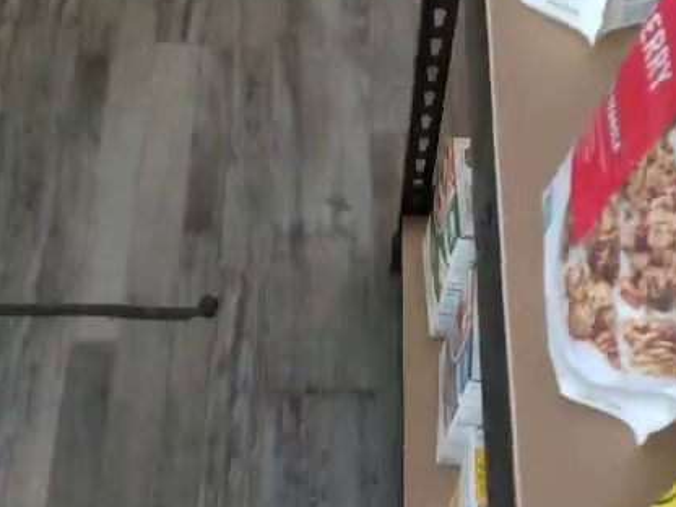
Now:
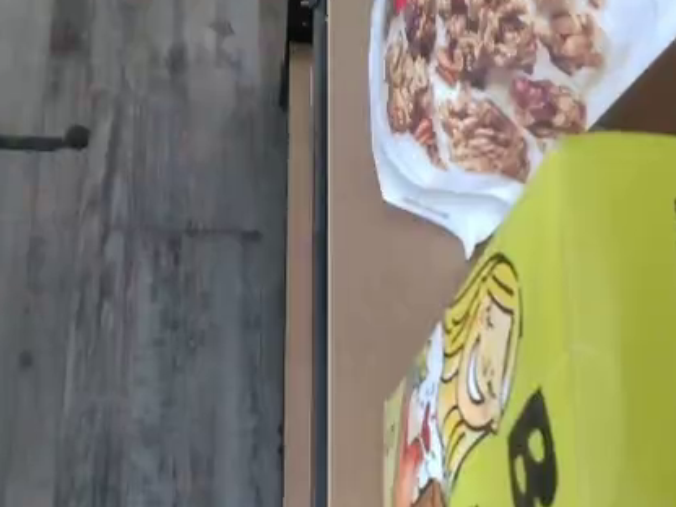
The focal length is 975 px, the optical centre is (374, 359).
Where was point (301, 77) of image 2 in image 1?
[412, 247]
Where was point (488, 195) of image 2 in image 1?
[661, 393]
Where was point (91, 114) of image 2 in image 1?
[221, 287]
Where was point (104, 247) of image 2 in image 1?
[232, 409]
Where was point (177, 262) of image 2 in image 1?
[299, 421]
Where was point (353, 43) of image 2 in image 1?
[524, 258]
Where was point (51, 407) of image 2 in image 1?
out of view
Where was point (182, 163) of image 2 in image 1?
[303, 328]
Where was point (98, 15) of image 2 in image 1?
[227, 198]
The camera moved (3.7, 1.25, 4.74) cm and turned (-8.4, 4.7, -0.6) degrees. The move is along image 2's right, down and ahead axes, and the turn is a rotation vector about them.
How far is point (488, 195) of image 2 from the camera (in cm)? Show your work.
Match in image 1: (661, 393)
Lens distortion: small
With the camera's turn undone = (661, 393) rotated by (8.4, -4.7, 0.6) degrees = (578, 253)
Shift in x = 578 − 488 = 90 px
Pixels from centre = 578 − 374 = 204 px
Depth = (focal length × move right − pixels from centre × move ahead) ÷ shift = (975 × 3.7 − 204 × 4.74) ÷ 90 = (3607.5 − 966.96) ÷ 90 = 2640.54 ÷ 90 = 29.3 cm
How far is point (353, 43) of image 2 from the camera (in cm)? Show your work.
Match in image 1: (524, 258)
Lens distortion: small
With the camera's turn undone = (524, 258) rotated by (8.4, -4.7, 0.6) degrees = (448, 113)
Shift in x = 448 − 353 = 95 px
Pixels from centre = 448 − 374 = 74 px
Depth = (focal length × move right − pixels from centre × move ahead) ÷ shift = (975 × 3.7 − 74 × 4.74) ÷ 95 = (3607.5 − 350.76) ÷ 95 = 3256.74 ÷ 95 = 34.3 cm
